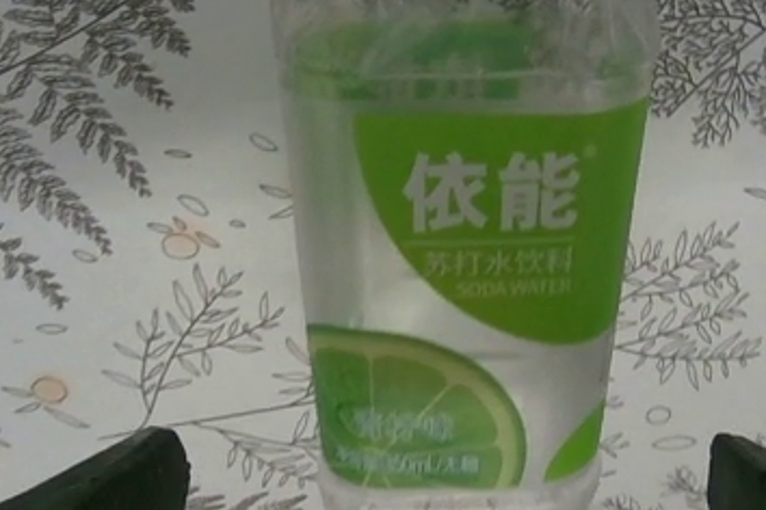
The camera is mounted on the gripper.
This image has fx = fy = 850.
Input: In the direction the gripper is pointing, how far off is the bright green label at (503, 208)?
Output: The bright green label at (503, 208) is 15 mm ahead.
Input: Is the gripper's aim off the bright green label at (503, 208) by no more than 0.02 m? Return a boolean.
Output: false
